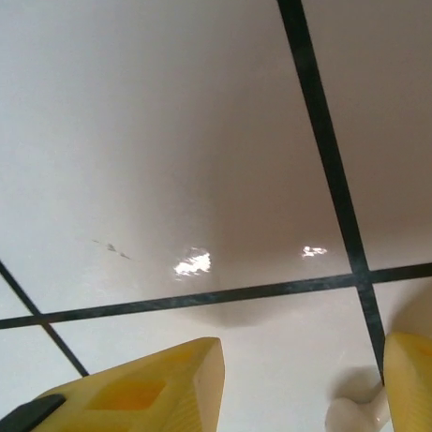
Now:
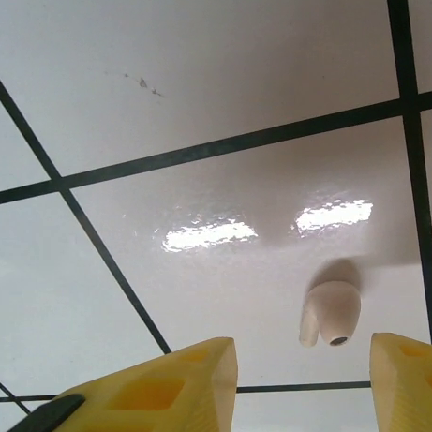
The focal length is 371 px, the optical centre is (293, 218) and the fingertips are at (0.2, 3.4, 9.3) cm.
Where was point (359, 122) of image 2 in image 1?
[314, 289]
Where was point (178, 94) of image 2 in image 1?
[144, 257]
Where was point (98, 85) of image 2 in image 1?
[71, 247]
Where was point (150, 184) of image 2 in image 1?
[124, 324]
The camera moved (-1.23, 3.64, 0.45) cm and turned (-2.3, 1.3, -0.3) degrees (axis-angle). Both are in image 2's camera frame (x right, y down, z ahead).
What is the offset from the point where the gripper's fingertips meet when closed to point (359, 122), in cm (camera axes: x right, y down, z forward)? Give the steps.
Same point in image 1: (314, 289)
Lens distortion: small
Without the rotation = (314, 289) rotated by (2.3, -1.3, 0.3) degrees = (305, 274)
Parallax in y = 274 − 122 = 152 px
Pixels from centre = 274 − 218 = 56 px
Depth = (focal length × move down − pixels from centre × move ahead) / parallax = (371 × 3.64 − 56 × 0.45) / 152 = (1350.44 − 25.2) / 152 = 1325.24 / 152 = 8.7 cm
Right of the camera = (x − centre x) × depth / focal length = (359 − 293) × 8.7 / 371 = 1.5 cm
Down from the camera = (y − centre y) × depth / focal length = (122 − 218) × 8.7 / 371 = -2.3 cm
From the fingertips = (right, down, depth) − fingertips = (1.5, -2.3, 8.7) − (0.2, 3.4, 9.3) = (1.3, -5.7, -0.6) cm
Between the fingers? no
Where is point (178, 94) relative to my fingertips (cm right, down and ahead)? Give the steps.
Same point in image 1: (144, 257)
Lens distortion: small
Without the rotation = (144, 257) rotated by (2.3, -1.3, 0.3) degrees = (134, 241)
Parallax in y = 241 − 94 = 147 px
Pixels from centre = 241 − 218 = 23 px
Depth = (focal length × move down − pixels from centre × move ahead) / parallax = (371 × 3.64 − 23 × 0.45) / 147 = (1350.44 − 10.35) / 147 = 1340.09 / 147 = 9.1 cm
Right of the camera = (x − centre x) × depth / focal length = (178 − 293) × 9.1 / 371 = -2.8 cm
Down from the camera = (y − centre y) × depth / focal length = (94 − 218) × 9.1 / 371 = -3.0 cm
From the fingertips = (right, down, depth) − fingertips = (-2.8, -3.0, 9.1) − (0.2, 3.4, 9.3) = (-3.0, -6.4, -0.2) cm
Between the fingers? no
